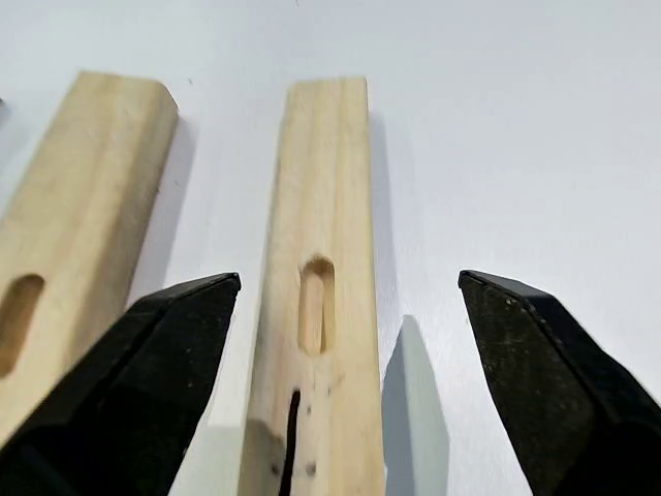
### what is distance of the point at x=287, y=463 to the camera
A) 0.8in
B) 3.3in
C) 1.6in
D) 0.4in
B

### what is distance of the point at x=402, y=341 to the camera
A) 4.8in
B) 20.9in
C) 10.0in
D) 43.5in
A

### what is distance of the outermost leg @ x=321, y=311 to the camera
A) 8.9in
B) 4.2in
B

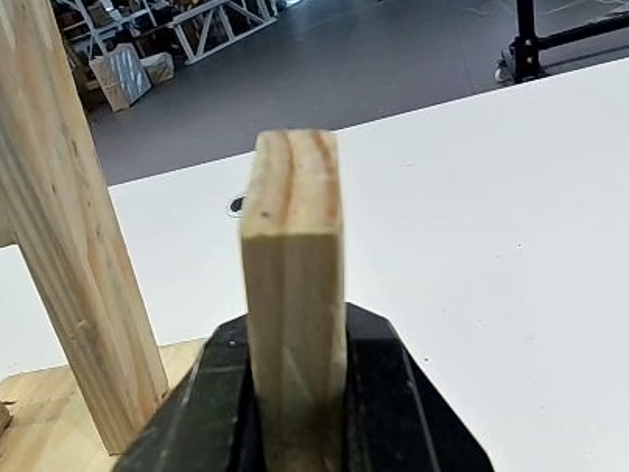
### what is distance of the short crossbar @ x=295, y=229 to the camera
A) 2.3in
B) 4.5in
A

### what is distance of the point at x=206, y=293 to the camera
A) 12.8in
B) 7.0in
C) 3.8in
A

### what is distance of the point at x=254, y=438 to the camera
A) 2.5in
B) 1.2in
A

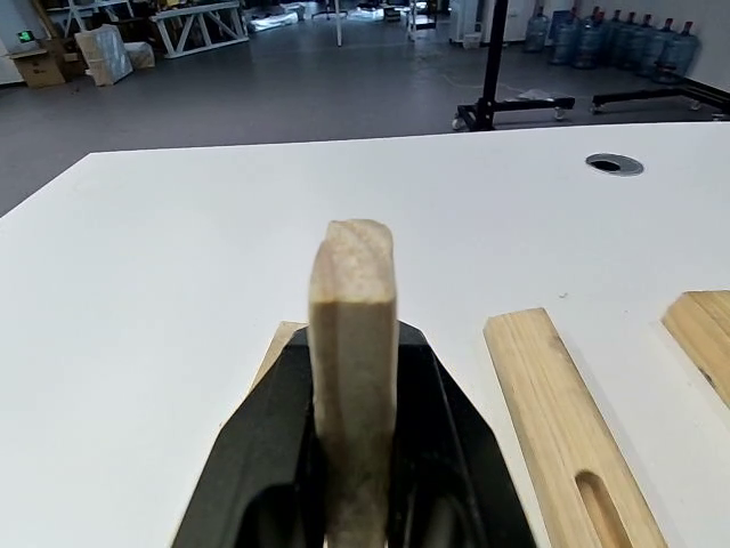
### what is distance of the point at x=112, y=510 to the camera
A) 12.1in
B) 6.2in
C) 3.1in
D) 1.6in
B

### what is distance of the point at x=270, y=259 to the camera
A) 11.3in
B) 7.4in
A

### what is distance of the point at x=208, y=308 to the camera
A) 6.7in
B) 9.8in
B

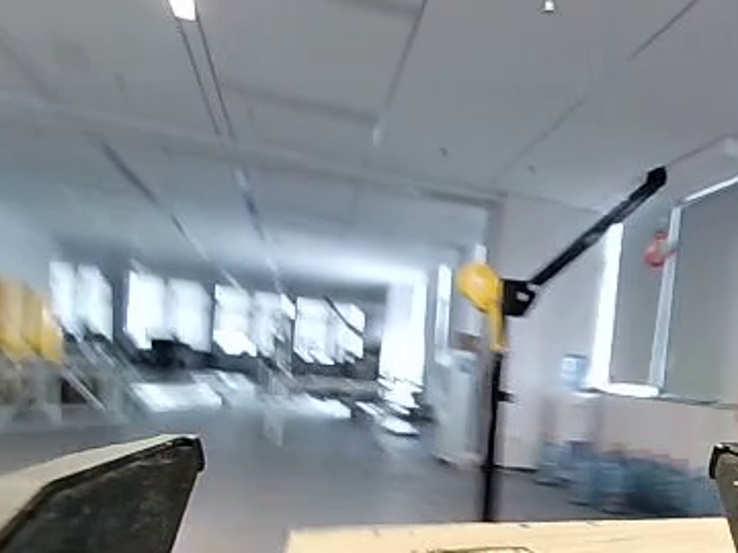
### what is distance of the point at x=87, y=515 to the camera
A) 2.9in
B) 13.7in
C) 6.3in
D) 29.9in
A

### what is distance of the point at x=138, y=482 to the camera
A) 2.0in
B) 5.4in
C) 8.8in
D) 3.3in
D

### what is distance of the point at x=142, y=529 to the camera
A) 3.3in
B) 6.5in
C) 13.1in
A

